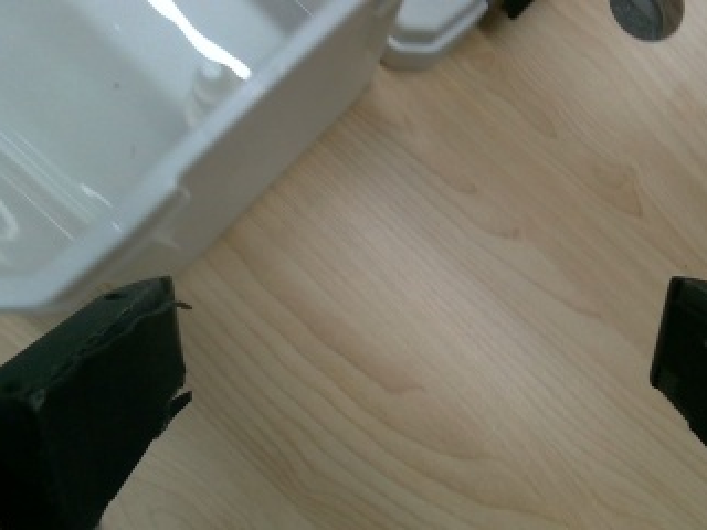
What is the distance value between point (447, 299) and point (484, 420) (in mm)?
65

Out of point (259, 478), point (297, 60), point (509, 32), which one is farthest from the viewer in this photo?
point (509, 32)

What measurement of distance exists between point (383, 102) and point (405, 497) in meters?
0.202

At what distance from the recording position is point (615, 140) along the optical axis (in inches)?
10.40

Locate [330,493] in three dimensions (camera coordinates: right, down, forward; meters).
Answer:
(-0.011, 0.111, 0.233)

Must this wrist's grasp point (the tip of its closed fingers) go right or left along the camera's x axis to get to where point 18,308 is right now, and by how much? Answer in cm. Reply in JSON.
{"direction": "left", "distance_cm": 9.6}

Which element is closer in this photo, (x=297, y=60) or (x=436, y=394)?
(x=297, y=60)

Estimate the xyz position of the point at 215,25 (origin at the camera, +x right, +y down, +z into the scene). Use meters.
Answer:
(-0.070, -0.122, 0.246)

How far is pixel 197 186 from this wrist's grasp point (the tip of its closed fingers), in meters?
0.081

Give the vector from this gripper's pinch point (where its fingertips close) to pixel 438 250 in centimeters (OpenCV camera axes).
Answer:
(3.0, -1.6, 13.6)

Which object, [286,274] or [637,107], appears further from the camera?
[637,107]

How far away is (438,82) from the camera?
0.838 ft

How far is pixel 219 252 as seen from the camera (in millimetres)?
238

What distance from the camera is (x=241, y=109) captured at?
12.8cm

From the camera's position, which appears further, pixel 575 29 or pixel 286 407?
pixel 575 29

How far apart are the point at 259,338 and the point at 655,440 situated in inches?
8.61

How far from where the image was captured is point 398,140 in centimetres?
25.0

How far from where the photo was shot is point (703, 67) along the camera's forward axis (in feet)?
0.902

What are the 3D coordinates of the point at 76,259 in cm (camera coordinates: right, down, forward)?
(-7.0, -0.1, 12.3)

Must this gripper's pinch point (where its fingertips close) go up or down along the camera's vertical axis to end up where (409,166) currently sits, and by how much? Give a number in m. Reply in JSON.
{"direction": "up", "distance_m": 0.060}

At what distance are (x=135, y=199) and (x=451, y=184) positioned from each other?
0.550 feet

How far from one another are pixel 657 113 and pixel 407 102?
0.487 ft

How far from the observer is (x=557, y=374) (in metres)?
0.249

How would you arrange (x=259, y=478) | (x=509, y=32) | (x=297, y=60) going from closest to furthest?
(x=297, y=60)
(x=259, y=478)
(x=509, y=32)

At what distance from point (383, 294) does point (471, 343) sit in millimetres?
53

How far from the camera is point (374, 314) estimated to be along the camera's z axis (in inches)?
9.53

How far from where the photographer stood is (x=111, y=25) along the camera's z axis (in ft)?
0.791
